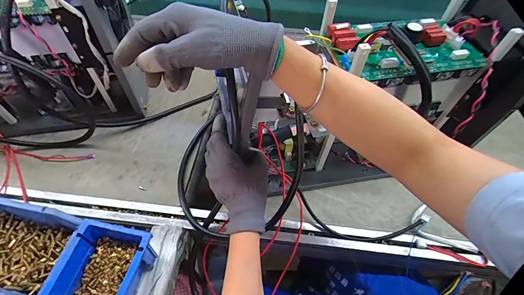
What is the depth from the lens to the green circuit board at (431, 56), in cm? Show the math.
Opposite edges: (334, 53), (482, 53)
True span across the view ~ 22.0 cm
Apparent span = 482 - 334 = 148 px
Focal length ~ 280 px
Distance from the camera = focal length * true span / apparent span = 280 * 22.0 / 148 = 41.6 cm
